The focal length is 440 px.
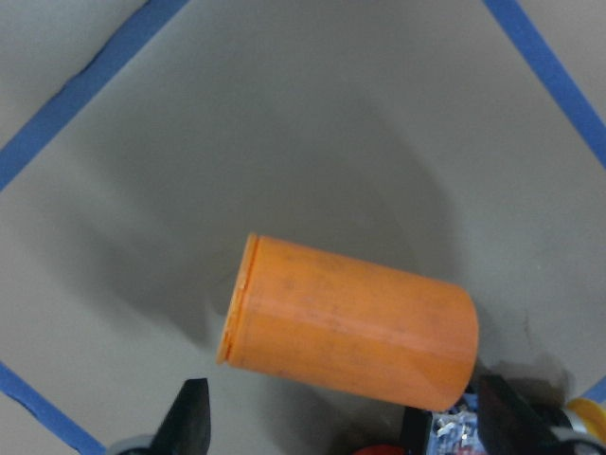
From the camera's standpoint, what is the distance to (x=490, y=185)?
0.576ft

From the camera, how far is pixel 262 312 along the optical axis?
133mm

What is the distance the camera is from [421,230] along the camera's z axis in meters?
0.18

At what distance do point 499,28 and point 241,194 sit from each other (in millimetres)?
115

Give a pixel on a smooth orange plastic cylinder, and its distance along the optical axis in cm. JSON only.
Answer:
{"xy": [351, 322], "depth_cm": 13.7}

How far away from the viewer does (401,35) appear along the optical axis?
162mm

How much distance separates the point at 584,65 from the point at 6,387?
263mm

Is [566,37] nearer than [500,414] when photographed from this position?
No

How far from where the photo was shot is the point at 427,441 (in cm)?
16.4

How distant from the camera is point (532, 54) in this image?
166 millimetres

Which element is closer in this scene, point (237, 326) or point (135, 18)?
point (237, 326)

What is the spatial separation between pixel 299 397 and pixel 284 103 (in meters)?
0.12

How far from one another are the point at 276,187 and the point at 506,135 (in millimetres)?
92

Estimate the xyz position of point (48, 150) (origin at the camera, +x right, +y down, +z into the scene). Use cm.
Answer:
(-9.5, -2.9, 16.1)

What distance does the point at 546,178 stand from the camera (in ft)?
0.58

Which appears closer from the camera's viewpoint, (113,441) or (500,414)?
(500,414)

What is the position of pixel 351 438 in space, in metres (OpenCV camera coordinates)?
(0.021, 0.093, 0.195)

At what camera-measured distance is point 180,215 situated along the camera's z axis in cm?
17.0
